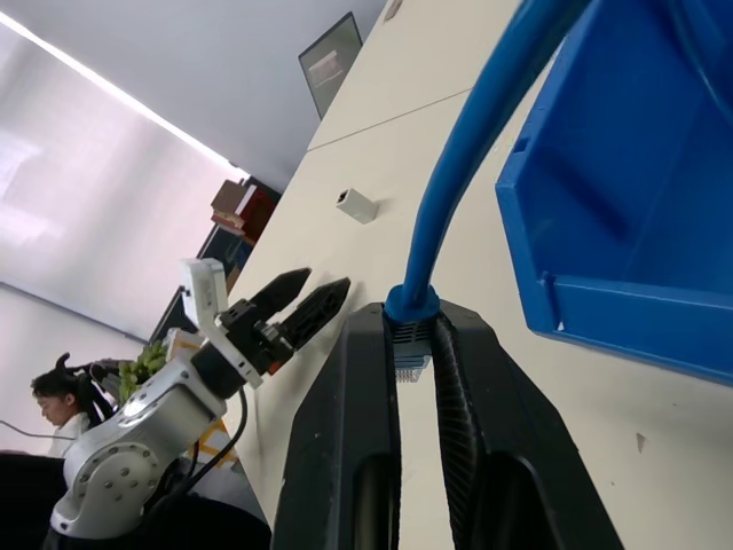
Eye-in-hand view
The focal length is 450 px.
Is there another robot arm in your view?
Yes, on the left.
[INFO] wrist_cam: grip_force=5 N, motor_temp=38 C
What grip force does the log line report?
The log line reports a grip force of 5 N.
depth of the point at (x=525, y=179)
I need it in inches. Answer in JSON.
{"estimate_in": 6.1}
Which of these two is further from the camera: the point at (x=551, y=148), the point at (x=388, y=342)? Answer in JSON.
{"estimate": "point at (x=551, y=148)"}
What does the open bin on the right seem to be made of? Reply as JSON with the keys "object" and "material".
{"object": "bin", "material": "plastic"}
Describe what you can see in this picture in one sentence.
A black gripper holds the end of a blue cable above a pale tabletop, with a blue bin on the right, a small white block on the table, and another robot arm on the left.
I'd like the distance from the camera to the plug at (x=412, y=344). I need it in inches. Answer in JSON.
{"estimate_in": 3.7}
